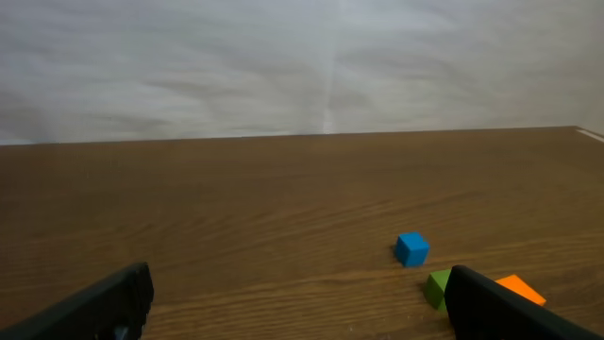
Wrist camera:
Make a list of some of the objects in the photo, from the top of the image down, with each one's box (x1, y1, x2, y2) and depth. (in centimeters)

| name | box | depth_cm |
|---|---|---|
| blue cube | [395, 232, 429, 267] | 33.7 |
| green cube | [424, 269, 451, 312] | 29.7 |

